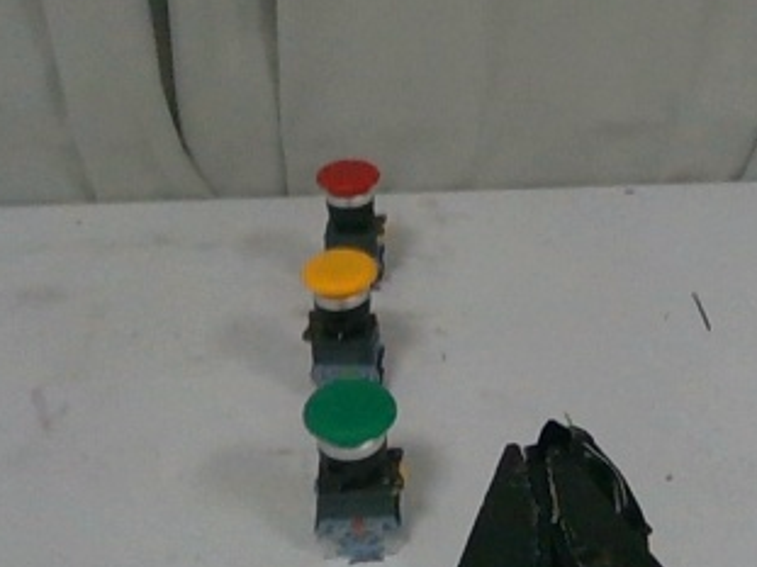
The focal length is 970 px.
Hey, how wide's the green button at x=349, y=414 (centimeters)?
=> 3.6 cm
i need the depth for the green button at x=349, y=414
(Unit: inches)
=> 15.5 in
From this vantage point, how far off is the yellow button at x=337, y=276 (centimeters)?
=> 48.5 cm
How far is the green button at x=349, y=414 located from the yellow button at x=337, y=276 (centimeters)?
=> 10.7 cm
